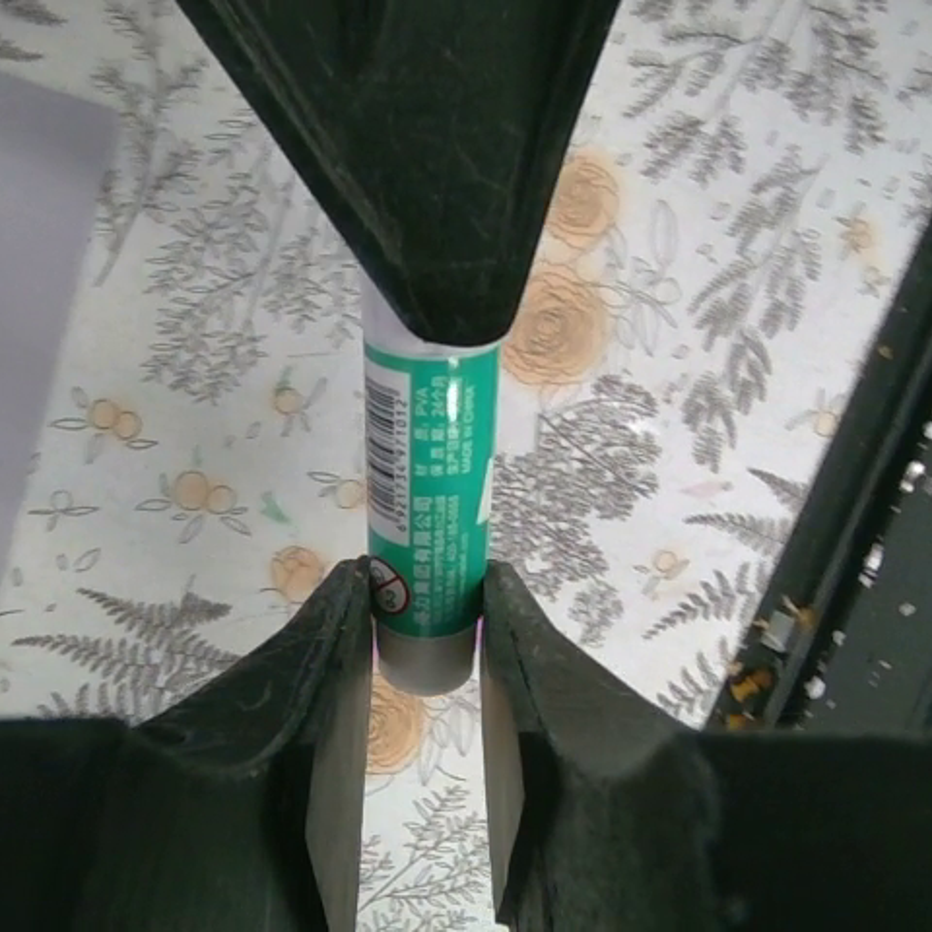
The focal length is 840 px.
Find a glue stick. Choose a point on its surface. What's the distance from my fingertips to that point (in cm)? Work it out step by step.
Where the fingertips would meet: at (426, 580), depth ≈ 14.9 cm
Glue stick: at (432, 383), depth ≈ 11.0 cm
Forward = object depth - fingertip depth = 11.0 - 14.9 = -3.9 cm
Right of the fingertips ≈ 0.1 cm
Down from the fingertips ≈ -3.1 cm
Distance = √(forward² + right² + down²) = √((-3.9)² + 0.1² + (-3.1)²) = 5.0 cm
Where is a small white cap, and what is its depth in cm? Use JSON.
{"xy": [426, 665], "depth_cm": 13.5}
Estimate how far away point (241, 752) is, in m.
0.07
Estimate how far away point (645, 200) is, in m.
0.27
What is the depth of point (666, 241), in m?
0.28
